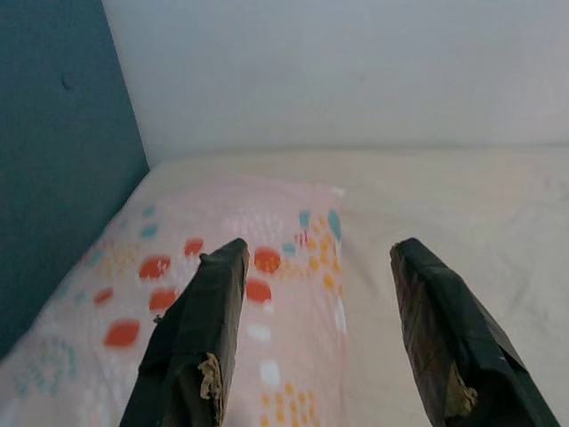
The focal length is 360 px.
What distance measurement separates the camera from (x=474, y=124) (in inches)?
32.72

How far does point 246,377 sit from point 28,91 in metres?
0.507

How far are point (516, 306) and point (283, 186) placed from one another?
0.352 meters

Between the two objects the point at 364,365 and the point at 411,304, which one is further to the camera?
the point at 364,365

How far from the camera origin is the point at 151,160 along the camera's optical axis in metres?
0.852

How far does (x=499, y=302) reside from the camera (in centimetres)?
48.7

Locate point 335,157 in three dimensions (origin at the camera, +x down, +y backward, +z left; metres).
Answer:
(-0.122, -0.849, -0.119)

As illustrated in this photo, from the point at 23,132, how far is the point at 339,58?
0.581 metres

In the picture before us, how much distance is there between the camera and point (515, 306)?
480 millimetres

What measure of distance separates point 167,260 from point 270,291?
0.109m

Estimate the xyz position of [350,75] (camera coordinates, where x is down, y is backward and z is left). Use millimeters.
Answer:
(-288, -771, -141)

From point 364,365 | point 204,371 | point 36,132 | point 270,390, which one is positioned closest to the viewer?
point 204,371

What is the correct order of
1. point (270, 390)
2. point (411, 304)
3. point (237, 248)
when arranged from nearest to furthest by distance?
point (411, 304), point (237, 248), point (270, 390)

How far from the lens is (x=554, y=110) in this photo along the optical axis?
827 mm

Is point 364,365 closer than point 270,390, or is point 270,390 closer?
point 270,390

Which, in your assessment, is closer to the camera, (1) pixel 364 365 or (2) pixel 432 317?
(2) pixel 432 317

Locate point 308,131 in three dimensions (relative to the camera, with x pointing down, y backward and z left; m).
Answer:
(-0.179, -0.824, -0.055)

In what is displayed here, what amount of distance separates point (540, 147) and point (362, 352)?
0.757m

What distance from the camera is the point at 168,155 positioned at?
833 mm

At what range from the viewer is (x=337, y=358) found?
33.6cm

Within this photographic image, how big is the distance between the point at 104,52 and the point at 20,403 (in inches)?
26.10

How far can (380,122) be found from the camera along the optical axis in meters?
0.820

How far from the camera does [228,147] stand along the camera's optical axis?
32.80 inches
